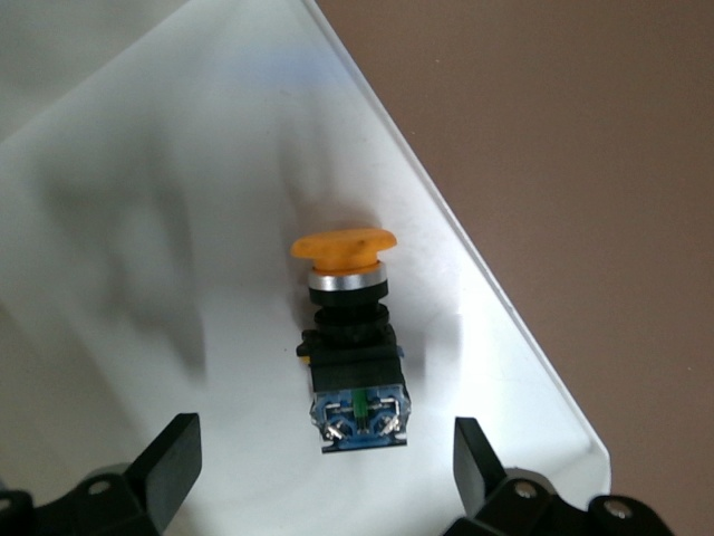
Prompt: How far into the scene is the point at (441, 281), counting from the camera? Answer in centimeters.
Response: Depth: 19 centimeters.

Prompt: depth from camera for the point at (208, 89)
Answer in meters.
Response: Maybe 0.17 meters.

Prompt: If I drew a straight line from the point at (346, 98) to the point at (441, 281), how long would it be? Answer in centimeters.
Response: About 9 centimeters apart.

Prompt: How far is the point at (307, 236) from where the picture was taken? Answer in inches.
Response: Around 7 inches.

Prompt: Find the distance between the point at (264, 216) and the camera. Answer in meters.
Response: I'd estimate 0.18 meters.

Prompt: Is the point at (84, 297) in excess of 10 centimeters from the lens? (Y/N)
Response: Y

